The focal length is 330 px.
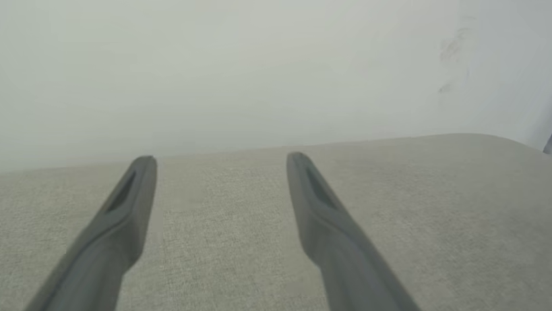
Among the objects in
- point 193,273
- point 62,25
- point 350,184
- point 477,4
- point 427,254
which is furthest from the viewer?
point 477,4

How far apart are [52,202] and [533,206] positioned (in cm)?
49.0

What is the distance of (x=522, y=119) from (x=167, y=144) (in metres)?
0.934

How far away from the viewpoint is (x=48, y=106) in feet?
1.480

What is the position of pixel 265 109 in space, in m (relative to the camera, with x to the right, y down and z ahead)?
(-0.019, -0.086, 0.609)

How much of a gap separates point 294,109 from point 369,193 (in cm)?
31.0

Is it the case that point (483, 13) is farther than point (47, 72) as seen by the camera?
Yes

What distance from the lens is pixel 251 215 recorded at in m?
0.300

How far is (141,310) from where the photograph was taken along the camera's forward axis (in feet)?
0.670

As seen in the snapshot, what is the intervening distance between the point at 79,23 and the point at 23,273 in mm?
350

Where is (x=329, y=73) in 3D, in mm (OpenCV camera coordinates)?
(100, -155, 628)

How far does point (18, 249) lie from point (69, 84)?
302 mm

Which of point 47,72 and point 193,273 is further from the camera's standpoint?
point 47,72

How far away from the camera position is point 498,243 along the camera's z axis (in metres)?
0.314

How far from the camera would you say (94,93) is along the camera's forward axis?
0.470 meters

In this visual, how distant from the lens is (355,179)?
383 millimetres

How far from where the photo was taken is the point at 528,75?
2.840 ft

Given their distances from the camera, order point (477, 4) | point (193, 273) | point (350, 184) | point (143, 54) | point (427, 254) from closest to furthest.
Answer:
point (193, 273), point (427, 254), point (350, 184), point (143, 54), point (477, 4)

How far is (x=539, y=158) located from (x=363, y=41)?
32.9 centimetres

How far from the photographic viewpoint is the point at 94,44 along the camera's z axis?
438mm

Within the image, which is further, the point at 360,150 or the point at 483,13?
the point at 483,13

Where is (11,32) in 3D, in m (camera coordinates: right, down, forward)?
(-0.351, -0.163, 0.389)

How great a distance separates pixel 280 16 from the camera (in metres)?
0.534
